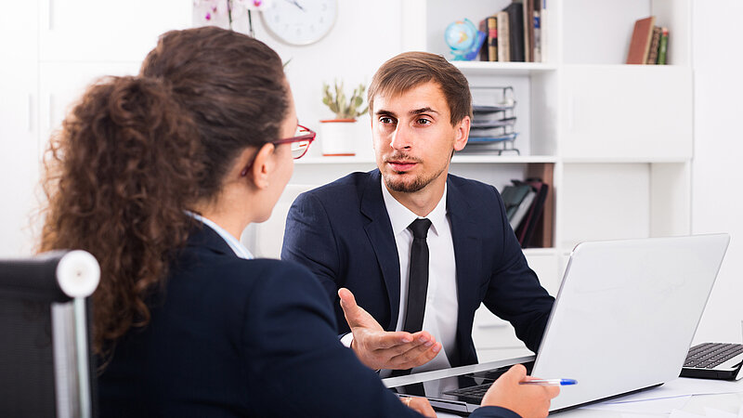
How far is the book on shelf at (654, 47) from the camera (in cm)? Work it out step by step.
Edges: (658, 26), (650, 64)
Physical size ≈ 17.0 cm
Size in the image = √((658 − 650)² + (64 − 26)²) = 39 px
Focal length ≈ 730 px
Depth = focal length × physical size / size in the image = 730 × 17.0 / 39 = 318.2 cm
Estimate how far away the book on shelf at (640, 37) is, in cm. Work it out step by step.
Edges: (645, 17), (636, 64)
Physical size ≈ 21.2 cm
Size in the image = √((645 − 636)² + (64 − 17)²) = 48 px
Depth = focal length × physical size / size in the image = 730 × 21.2 / 48 = 322.4 cm
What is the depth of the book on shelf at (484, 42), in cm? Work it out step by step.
Edges: (483, 18), (483, 61)
Physical size ≈ 18.4 cm
Size in the image = 61 − 18 = 43 px
Depth = focal length × physical size / size in the image = 730 × 18.4 / 43 = 312.4 cm
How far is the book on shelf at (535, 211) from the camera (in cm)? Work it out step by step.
Edges: (533, 177), (532, 247)
Physical size ≈ 29.0 cm
Size in the image = √((533 − 532)² + (247 − 177)²) = 70 px
Depth = focal length × physical size / size in the image = 730 × 29.0 / 70 = 302.4 cm
